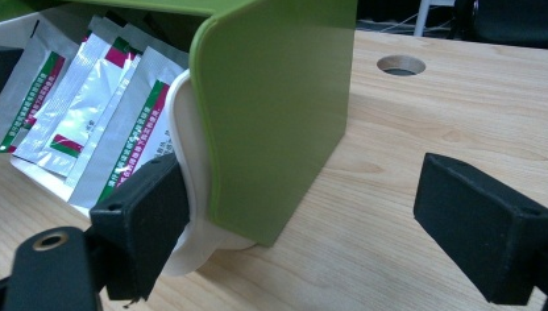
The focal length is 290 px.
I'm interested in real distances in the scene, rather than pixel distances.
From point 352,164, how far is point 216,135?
14.5 centimetres

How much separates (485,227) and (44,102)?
21.0 centimetres

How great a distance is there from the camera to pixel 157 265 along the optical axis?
0.230ft

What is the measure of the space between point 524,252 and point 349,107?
0.211 meters

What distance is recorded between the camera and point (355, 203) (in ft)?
0.601

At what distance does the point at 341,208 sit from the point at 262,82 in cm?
10.8

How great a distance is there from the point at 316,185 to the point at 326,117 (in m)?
0.047

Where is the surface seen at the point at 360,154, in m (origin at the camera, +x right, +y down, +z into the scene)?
(0.065, -0.001, 0.215)

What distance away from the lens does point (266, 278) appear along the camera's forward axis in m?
0.153

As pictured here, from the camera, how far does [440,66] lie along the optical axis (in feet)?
0.980

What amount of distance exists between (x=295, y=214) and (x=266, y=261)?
0.036 m

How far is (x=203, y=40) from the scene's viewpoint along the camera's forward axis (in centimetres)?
7.4

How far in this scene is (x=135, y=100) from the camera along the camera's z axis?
151 mm

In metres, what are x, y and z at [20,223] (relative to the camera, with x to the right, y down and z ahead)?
(-0.177, 0.047, 0.198)

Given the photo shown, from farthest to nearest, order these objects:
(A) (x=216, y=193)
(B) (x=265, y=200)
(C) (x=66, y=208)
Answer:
(C) (x=66, y=208), (B) (x=265, y=200), (A) (x=216, y=193)

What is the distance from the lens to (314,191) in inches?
7.61

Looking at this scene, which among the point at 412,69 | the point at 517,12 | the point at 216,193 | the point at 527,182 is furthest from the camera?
the point at 517,12

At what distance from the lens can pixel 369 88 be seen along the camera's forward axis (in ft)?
0.920

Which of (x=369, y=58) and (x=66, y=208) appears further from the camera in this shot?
(x=369, y=58)

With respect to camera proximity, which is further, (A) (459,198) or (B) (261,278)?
(B) (261,278)

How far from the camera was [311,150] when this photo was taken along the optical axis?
17.5cm

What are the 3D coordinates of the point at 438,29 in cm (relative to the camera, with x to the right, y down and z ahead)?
(97.0, -74.4, 168.1)

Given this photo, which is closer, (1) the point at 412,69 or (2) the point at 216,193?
(2) the point at 216,193
